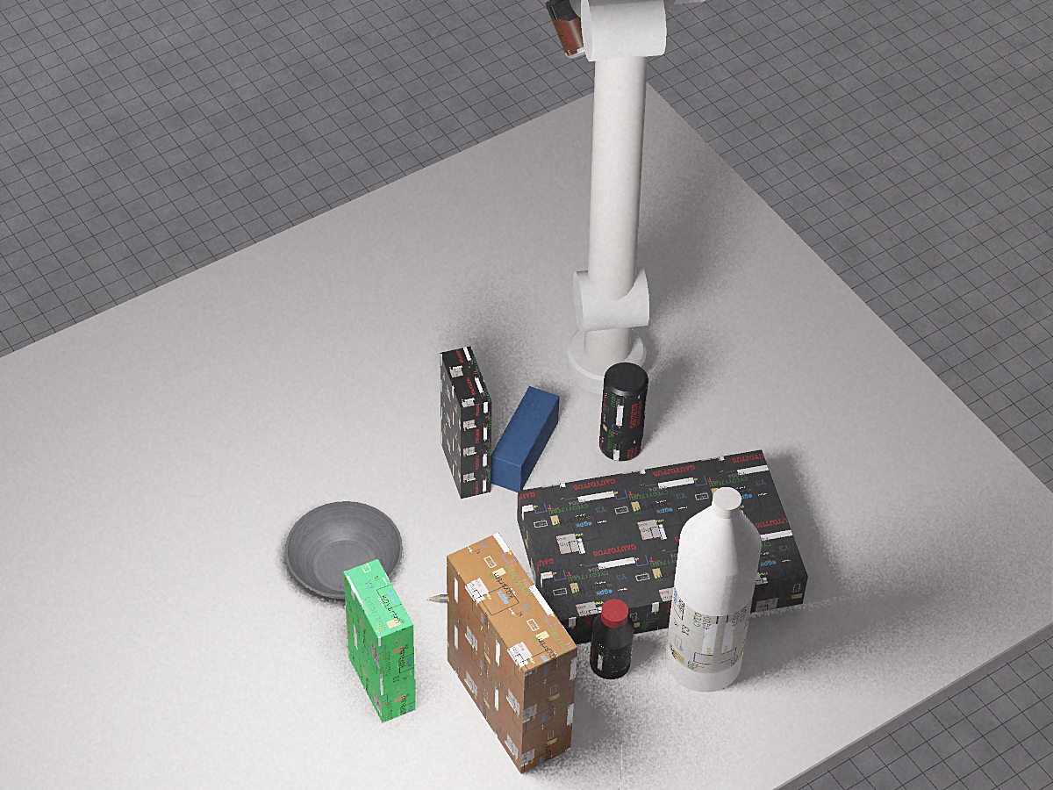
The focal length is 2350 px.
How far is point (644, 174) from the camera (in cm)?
320.0
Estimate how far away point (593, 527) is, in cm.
275.1
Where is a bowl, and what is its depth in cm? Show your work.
Location: (340, 545)
Edges: (290, 570), (394, 524)
Size in the image = √((394 - 290)² + (570 - 524)²) = 114 px
Real size ≈ 13.5 cm
Distance = focal length × real size / size in the image = 2350 × 13.5 / 114 = 278.3 cm
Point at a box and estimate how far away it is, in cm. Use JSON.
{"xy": [465, 421], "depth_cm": 273.0}
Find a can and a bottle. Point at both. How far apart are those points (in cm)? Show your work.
Can: at (623, 411), depth ≈ 280.6 cm
Bottle: at (612, 641), depth ≈ 262.8 cm
Offset across the image ≈ 25.7 cm
Depth offset = 280.6 - 262.8 = 17.8 cm
Distance = √(offset across the image² + depth offset²) = √(25.7² + 17.8²) = 31.3 cm
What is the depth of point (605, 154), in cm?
268.9
